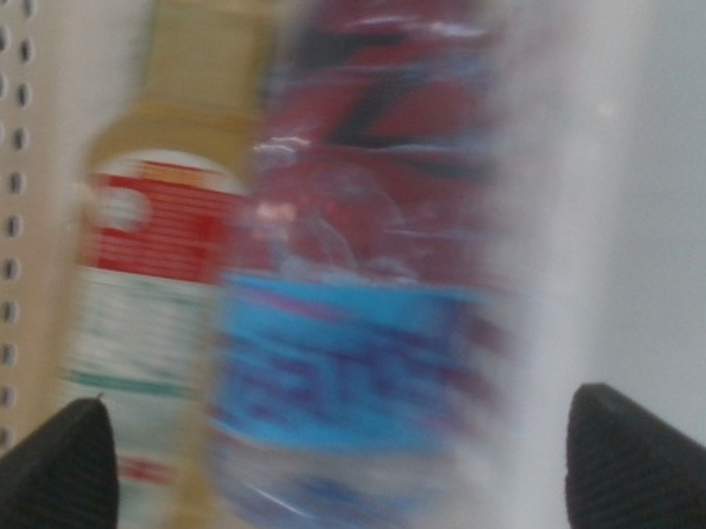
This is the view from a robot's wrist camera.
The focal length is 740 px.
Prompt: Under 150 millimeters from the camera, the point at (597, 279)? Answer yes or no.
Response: no

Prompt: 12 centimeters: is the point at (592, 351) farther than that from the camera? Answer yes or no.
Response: yes

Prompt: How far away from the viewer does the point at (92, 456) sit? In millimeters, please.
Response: Close to 106 millimeters.

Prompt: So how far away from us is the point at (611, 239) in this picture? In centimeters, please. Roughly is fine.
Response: 29 centimeters from the camera.

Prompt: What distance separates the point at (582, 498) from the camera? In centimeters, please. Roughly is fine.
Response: Estimated at 12 centimeters.

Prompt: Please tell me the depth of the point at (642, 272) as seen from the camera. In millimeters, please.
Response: Approximately 290 millimeters.

